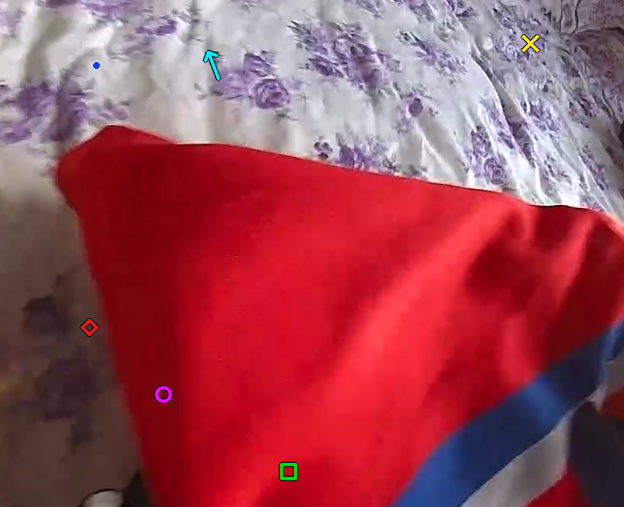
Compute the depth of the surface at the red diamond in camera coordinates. 13.4 cm
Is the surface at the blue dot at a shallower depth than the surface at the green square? No
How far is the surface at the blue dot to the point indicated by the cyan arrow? 6.1 cm
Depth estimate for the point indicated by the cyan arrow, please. 22.0 cm
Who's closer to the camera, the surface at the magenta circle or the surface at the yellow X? The surface at the magenta circle
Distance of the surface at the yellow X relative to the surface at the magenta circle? 63.0 cm
